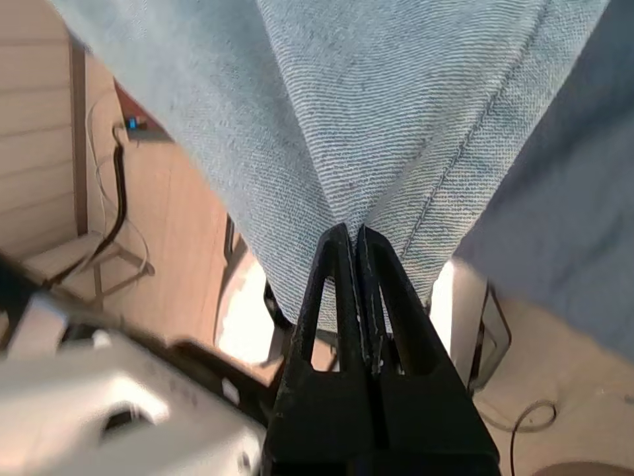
Q1. I want to know how far the spot at pixel column 601, row 269 is from the camera. In mm, please.
A1. 273 mm

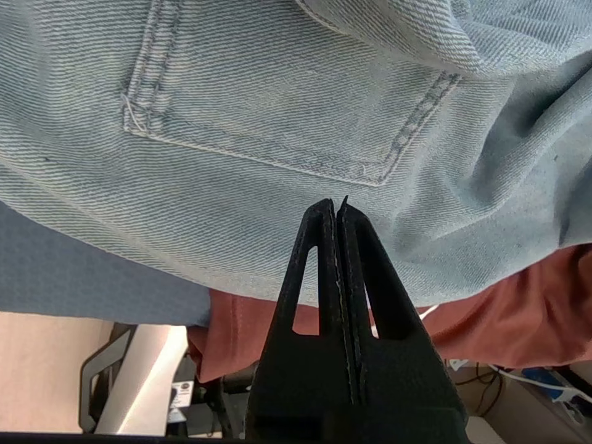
Q2. I want to know how far the spot at pixel column 493, row 248 is from the camera. In mm, please.
A2. 238 mm

